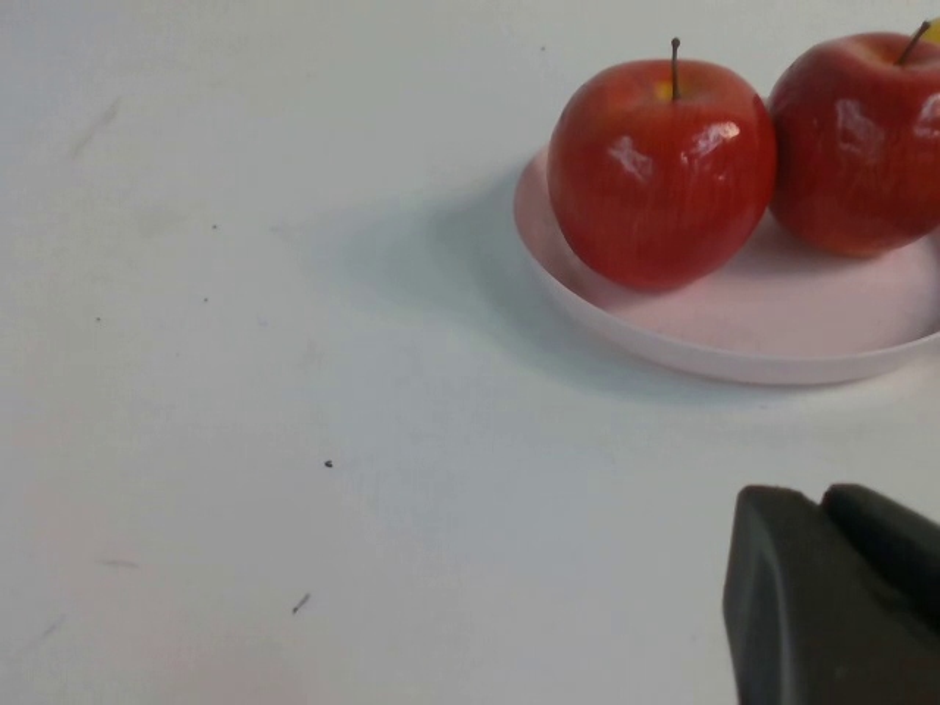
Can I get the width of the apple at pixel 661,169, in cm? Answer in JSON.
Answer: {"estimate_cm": 8.1}
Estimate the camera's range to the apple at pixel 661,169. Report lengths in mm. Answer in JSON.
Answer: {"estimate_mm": 289}
